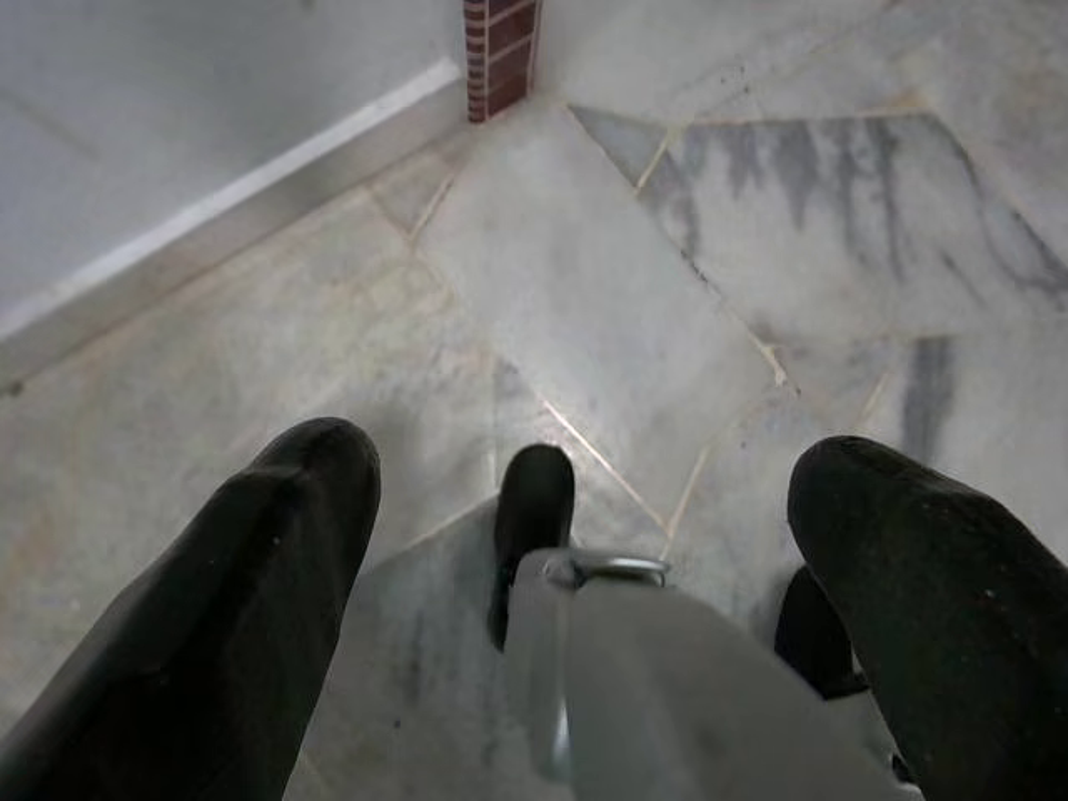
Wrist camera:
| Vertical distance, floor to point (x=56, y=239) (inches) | 5.3 |
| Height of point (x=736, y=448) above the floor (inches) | 0.0 |
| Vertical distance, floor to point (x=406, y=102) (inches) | 3.3 |
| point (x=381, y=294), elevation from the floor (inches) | 0.0 |
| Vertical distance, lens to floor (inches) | 25.6 |
